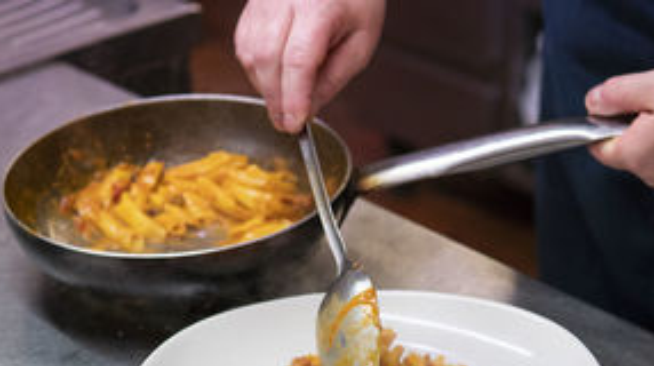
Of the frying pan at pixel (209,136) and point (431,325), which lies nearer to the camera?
Point (431,325)
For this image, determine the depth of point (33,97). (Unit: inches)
56.0 inches
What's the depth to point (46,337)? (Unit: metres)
1.091 metres
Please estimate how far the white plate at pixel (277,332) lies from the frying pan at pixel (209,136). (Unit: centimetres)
24.6 centimetres
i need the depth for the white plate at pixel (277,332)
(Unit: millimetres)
1049 millimetres
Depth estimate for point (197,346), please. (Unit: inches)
40.0 inches
